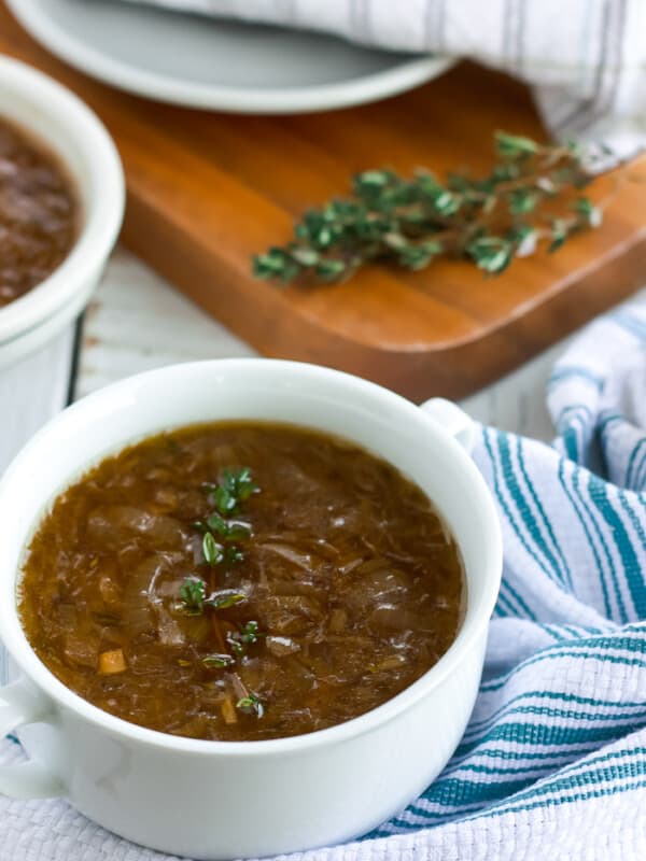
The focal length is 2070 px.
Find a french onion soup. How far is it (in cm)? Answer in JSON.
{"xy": [241, 583], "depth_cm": 51.6}
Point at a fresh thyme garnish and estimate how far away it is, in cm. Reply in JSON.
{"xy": [443, 215], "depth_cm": 68.1}
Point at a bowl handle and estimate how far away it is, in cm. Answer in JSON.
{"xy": [452, 420], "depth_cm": 54.0}
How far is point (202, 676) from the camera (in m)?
0.495
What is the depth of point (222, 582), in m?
0.516
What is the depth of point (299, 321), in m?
0.659
